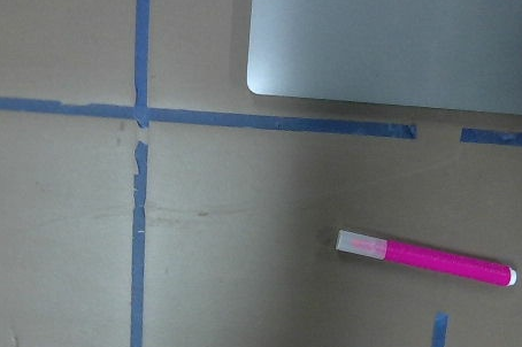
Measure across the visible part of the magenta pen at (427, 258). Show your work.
Actual span ≈ 13.3 cm
Endpoints: (338, 239), (516, 277)
Span in the image = √((516 − 338)² + (277 − 239)²) = 182 px
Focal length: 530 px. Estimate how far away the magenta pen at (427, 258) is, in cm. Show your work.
Depth = focal length × actual span ÷ span in the image = 530 × 13.3 ÷ 182 = 38.7 cm
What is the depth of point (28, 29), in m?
0.405
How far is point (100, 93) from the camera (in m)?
0.408
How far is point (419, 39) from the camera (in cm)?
37.3
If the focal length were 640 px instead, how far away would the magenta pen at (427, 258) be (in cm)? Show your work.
Depth = focal length × actual span ÷ span in the image = 640 × 13.3 ÷ 182 = 46.8 cm
